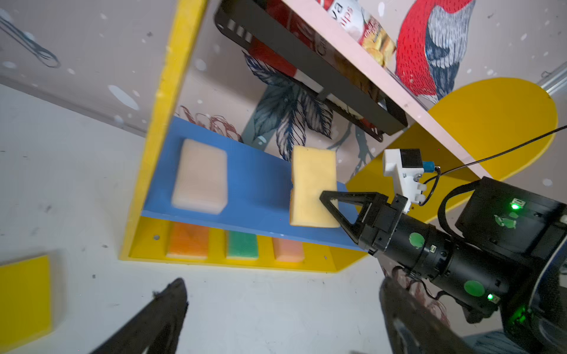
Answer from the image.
In standard image coordinates, where y grows downward, which of the pale yellow sponge at pixel (314,162) or the green sponge at pixel (241,241) has the larger y value?
(A) the pale yellow sponge (B) the green sponge
B
If the camera's view of one object were obstructed by the other after lining them up, which would be getting obstructed, the green sponge at pixel (241,241) or the salmon sponge at pixel (201,182)?
(A) the green sponge (B) the salmon sponge
A
Someone directly behind the camera, looking where it looks, wants to face the orange sponge at pixel (190,236). Should they turn right or left?
(A) right (B) left
B
If depth keying removed only the more distant of the salmon sponge at pixel (201,182) and the green sponge at pixel (241,241), would the green sponge at pixel (241,241) disappear from the picture?
(A) yes (B) no
A
If you ran np.flipud on the photo, which side would the orange sponge at pixel (190,236) appear on, right or left?
(A) left (B) right
A
Suppose the salmon sponge at pixel (201,182) is dragged straight away from the pale yellow sponge at pixel (314,162). Which way does it move in the camera's view, left or right?
(A) left (B) right
A
